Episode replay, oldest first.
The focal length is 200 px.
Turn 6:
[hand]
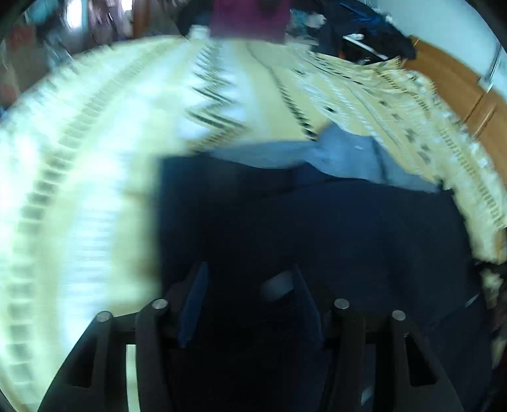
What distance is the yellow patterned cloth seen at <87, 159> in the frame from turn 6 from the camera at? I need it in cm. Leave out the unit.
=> 18.9
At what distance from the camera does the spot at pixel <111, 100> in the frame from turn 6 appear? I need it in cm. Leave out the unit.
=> 28.4
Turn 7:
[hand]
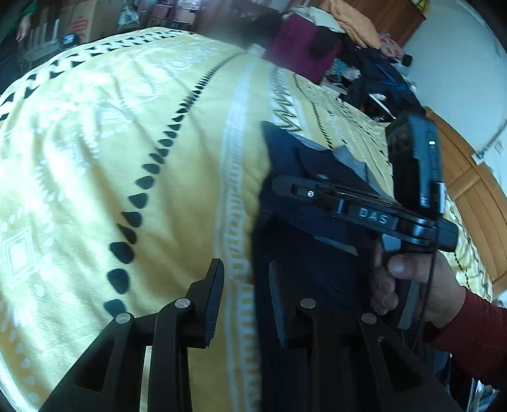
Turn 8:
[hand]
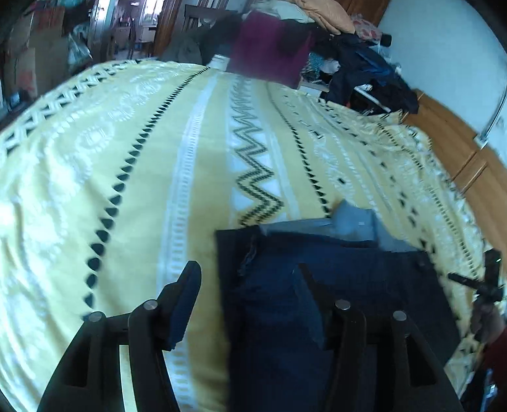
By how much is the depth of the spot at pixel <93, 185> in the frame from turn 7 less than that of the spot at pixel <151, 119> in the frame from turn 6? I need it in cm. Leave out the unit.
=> 12.4
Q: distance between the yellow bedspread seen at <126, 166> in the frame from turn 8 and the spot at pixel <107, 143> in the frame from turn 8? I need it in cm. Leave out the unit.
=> 8.8
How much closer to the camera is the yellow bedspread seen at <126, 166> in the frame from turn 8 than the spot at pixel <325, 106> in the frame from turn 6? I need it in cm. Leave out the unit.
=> 12.1
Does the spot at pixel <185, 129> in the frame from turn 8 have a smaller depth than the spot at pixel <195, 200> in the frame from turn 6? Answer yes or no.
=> No
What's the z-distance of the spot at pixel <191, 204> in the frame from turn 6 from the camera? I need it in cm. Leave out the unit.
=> 17.7
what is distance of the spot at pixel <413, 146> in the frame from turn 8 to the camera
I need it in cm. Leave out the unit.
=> 85.9
